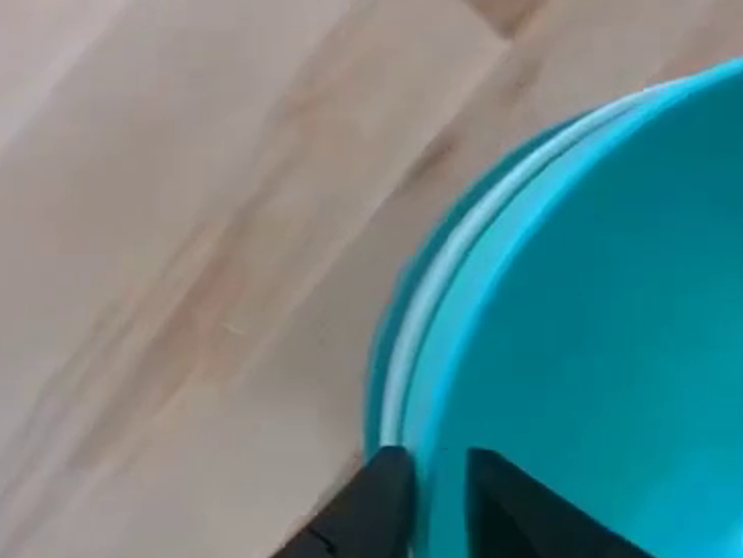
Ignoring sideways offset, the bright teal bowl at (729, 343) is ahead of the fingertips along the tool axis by 62 mm.
